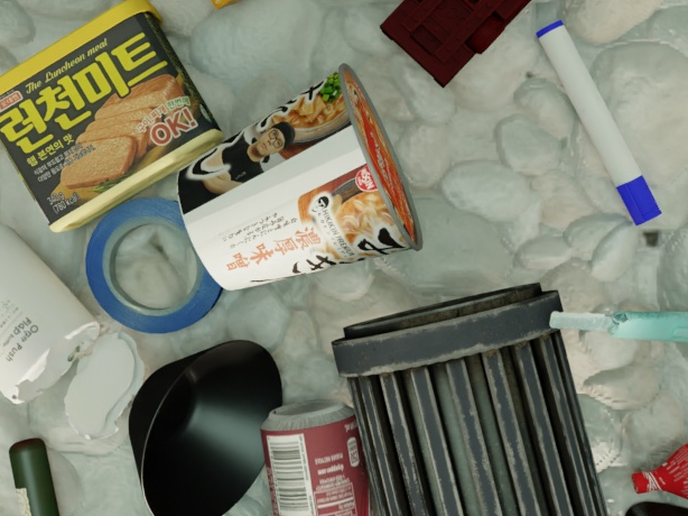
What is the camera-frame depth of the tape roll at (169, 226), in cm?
69.3
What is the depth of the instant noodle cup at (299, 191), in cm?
64.4
